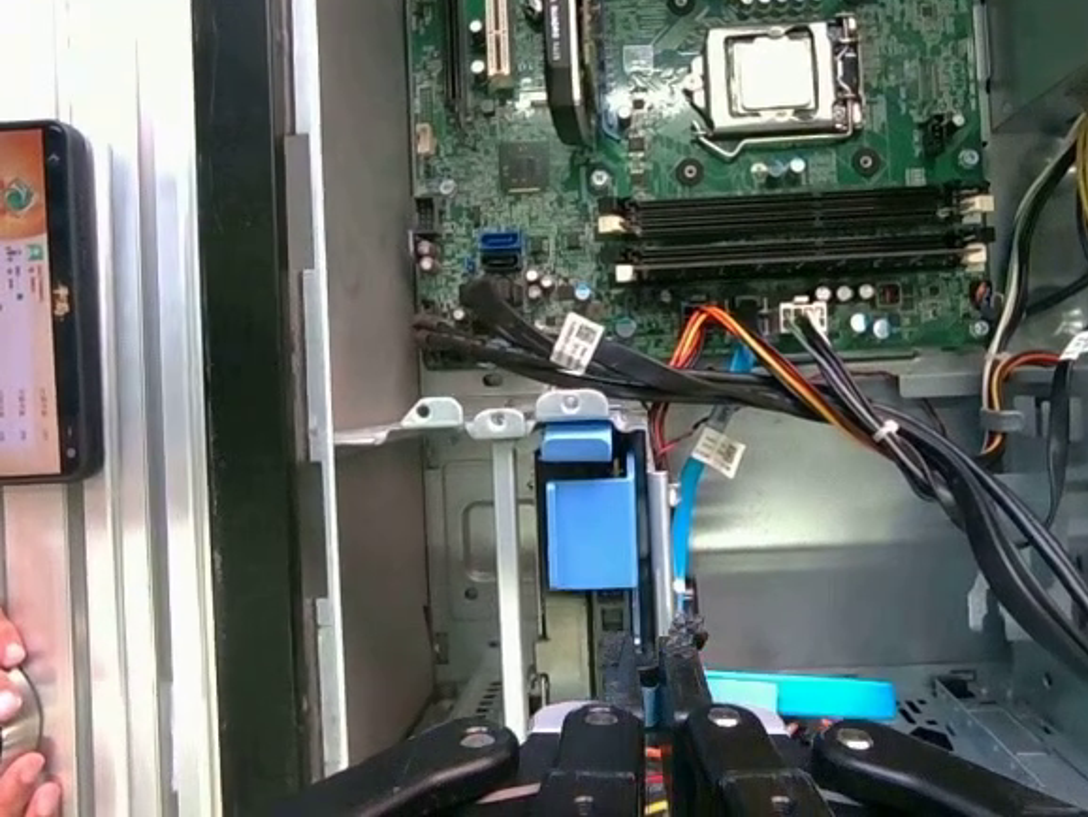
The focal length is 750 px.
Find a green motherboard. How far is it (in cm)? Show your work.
Position in the image: (767, 149)
Edge pixels: (415, 134), (979, 134)
Span in the image = 979 − 415 = 564 px
Physical span ≈ 24.3 cm
Depth = focal length × physical span ÷ span in the image = 750 × 24.3 ÷ 564 = 32.3 cm
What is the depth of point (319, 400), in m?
0.172
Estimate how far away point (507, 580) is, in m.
0.182
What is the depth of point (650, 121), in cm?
32.2
